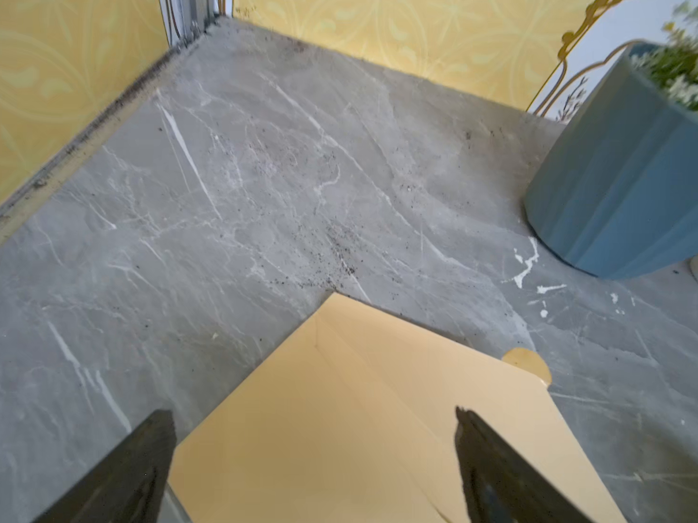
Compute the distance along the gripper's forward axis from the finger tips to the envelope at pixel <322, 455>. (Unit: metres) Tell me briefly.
0.037m from the fingertips.
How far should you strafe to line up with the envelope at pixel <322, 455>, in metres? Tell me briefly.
Best guess: 0.007m to the right.
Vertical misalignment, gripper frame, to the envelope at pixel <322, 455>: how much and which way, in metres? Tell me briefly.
Approximately 0.072m down.
